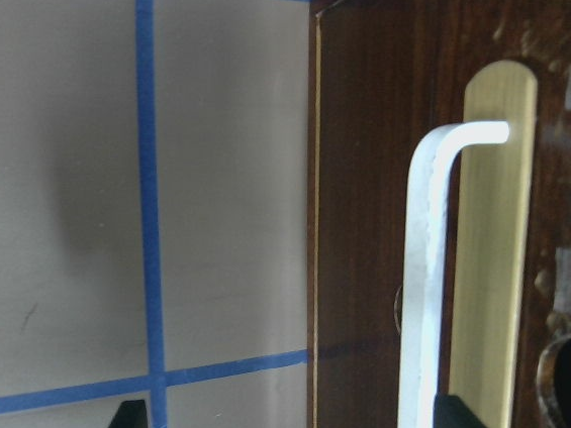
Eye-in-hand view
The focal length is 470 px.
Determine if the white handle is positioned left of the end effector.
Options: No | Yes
No
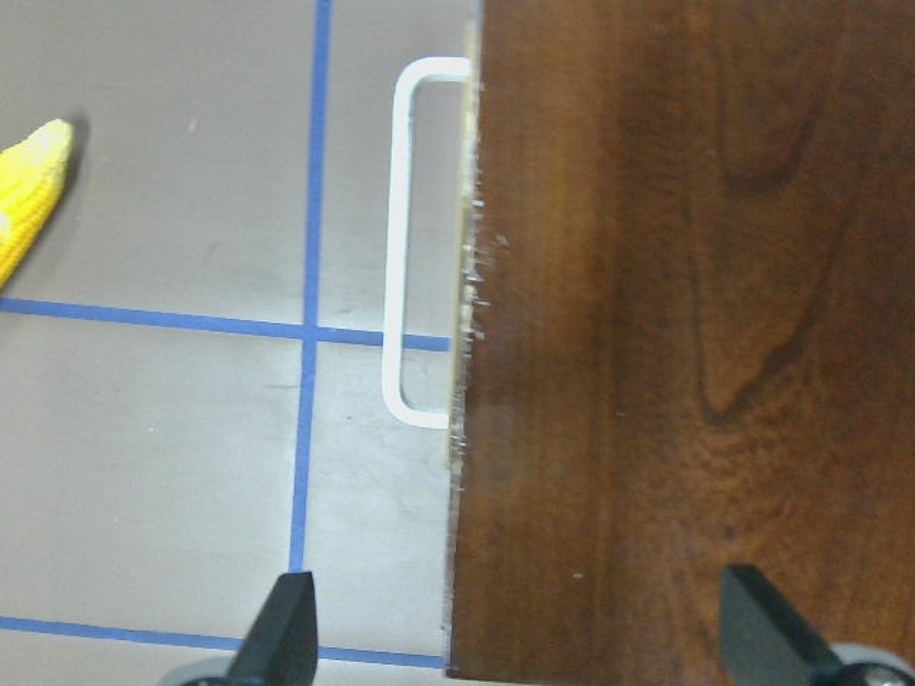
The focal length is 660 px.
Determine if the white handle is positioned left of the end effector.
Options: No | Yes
Yes
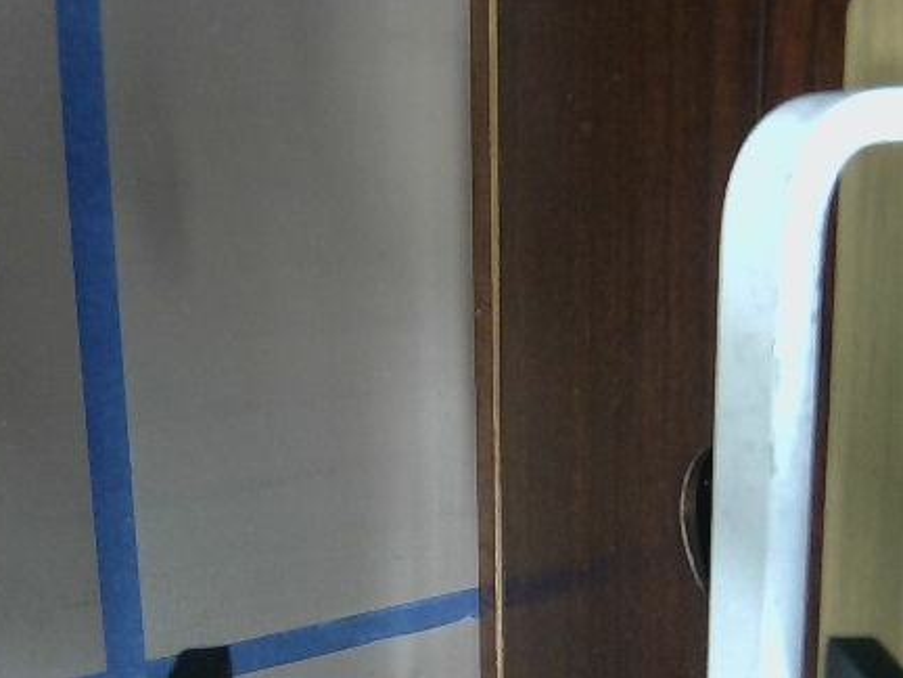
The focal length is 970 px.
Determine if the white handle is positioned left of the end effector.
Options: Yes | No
No
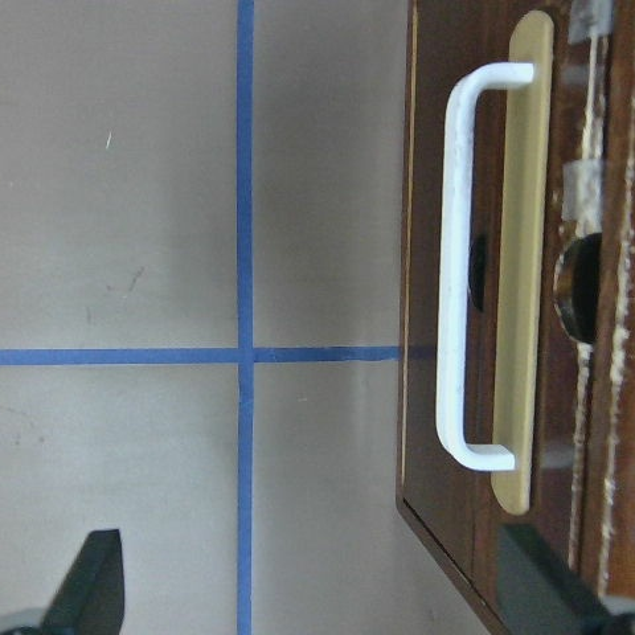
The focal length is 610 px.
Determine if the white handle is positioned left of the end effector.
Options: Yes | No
No
